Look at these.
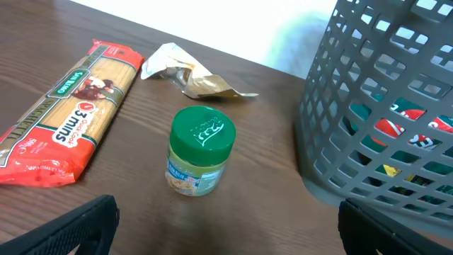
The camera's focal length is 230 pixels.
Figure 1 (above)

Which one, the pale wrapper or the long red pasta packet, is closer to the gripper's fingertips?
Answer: the long red pasta packet
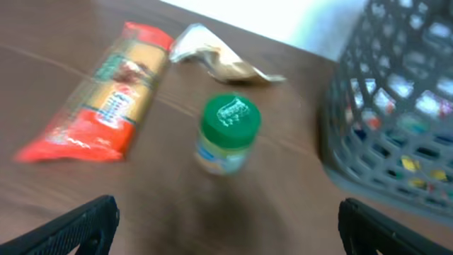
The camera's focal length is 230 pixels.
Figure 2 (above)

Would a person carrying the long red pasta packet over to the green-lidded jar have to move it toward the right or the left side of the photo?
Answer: right
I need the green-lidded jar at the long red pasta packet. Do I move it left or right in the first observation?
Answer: left
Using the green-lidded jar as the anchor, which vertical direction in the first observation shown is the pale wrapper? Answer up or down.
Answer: up
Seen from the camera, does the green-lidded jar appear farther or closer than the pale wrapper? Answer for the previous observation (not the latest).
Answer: closer
